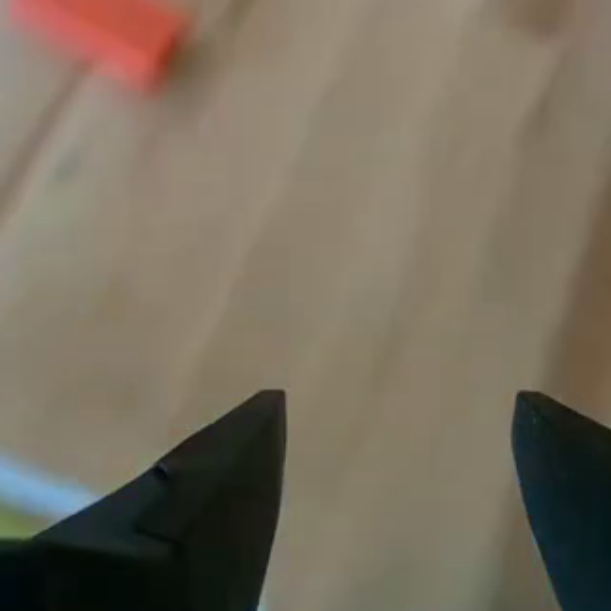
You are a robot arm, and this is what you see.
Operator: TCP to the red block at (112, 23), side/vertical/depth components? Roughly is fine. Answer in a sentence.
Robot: It needs 105 millimetres to the left, 81 millimetres up and 164 millimetres forward.
